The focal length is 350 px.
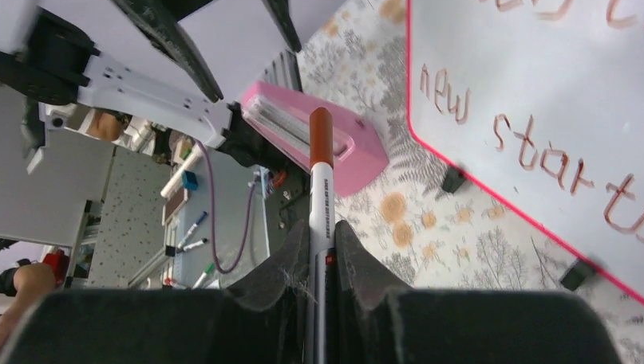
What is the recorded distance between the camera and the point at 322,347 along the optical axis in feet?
0.298

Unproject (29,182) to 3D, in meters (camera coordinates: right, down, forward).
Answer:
(-1.723, 0.000, 2.023)

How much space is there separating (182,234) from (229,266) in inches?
11.15

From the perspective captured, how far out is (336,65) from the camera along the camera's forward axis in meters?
0.648

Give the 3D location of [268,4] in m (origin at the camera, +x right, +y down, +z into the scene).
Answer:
(-0.028, -0.095, 0.183)

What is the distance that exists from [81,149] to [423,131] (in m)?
2.596

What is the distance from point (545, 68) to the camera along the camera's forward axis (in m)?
0.240

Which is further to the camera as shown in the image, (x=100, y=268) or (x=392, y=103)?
(x=100, y=268)

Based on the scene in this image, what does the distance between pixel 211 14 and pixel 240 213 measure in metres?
0.423

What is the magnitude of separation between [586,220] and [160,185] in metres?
2.648

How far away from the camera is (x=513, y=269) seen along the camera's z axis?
33.0 centimetres

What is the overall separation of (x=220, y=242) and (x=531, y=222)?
0.604 metres

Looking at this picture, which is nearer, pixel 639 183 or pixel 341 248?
pixel 341 248

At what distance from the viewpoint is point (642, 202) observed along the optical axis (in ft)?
0.708

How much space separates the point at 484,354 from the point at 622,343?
335 mm

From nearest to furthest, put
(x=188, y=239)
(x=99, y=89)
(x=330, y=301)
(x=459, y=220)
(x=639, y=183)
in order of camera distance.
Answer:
(x=330, y=301)
(x=639, y=183)
(x=459, y=220)
(x=99, y=89)
(x=188, y=239)

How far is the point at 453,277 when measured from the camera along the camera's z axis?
36.8 cm

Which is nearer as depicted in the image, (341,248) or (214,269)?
(341,248)

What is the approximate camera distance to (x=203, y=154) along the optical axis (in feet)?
3.159

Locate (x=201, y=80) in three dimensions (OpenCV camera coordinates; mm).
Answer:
(-67, -56, 192)

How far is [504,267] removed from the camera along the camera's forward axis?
33.6 cm

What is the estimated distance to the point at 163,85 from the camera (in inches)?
19.59

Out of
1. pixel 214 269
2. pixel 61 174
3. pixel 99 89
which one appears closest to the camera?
pixel 99 89
